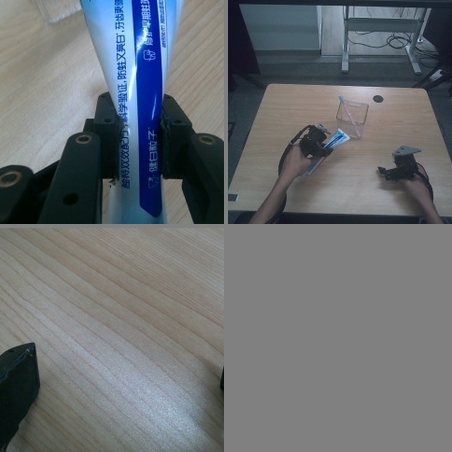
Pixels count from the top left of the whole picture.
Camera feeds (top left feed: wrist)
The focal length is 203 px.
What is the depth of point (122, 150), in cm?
8.7
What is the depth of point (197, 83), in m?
0.192
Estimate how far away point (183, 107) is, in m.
0.184
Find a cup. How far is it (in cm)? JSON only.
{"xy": [59, 11], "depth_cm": 19.1}
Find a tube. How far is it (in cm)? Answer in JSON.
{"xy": [134, 70], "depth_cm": 8.5}
